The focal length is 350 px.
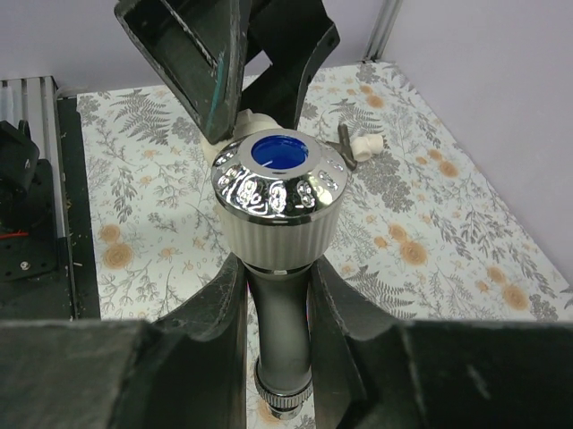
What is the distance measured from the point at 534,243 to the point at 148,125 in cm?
72.0

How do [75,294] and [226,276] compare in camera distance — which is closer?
[226,276]

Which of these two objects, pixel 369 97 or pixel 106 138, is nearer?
pixel 106 138

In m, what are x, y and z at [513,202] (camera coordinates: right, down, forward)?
(0.425, -0.025, 0.647)

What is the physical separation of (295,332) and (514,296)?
0.563 metres

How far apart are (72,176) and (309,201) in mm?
580

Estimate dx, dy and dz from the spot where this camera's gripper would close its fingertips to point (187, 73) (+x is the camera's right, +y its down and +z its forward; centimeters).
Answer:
(-4.5, -8.6, 1.9)

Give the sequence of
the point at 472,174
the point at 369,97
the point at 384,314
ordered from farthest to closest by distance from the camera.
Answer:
the point at 369,97, the point at 472,174, the point at 384,314

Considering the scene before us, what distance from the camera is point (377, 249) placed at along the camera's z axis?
1.843ft

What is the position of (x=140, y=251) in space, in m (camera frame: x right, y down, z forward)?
(-0.208, 0.052, 0.502)

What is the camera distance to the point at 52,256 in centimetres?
46.8

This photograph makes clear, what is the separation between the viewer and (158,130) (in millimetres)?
629

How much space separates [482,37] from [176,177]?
1.959 ft

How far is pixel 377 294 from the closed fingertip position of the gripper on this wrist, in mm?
408

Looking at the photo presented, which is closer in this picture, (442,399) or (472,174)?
(442,399)

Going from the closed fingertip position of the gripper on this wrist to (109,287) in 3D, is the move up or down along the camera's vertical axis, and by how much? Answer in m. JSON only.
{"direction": "down", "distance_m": 0.079}

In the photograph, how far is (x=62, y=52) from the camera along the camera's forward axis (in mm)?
634

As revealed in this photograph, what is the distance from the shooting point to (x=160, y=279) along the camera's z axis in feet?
1.590

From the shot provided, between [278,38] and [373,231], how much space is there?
40.3cm

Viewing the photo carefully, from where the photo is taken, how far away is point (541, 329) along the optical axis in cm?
3.4

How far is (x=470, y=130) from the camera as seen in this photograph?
2.290 ft

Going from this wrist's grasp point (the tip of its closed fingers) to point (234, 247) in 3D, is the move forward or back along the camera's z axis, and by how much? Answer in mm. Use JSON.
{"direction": "back", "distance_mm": 42}

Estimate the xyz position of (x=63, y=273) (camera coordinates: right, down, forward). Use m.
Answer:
(-0.297, 0.078, 0.465)

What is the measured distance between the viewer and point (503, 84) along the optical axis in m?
0.613

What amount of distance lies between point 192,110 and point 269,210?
0.319ft

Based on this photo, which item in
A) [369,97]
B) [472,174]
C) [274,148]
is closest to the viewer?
[274,148]

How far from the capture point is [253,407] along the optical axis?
418 mm
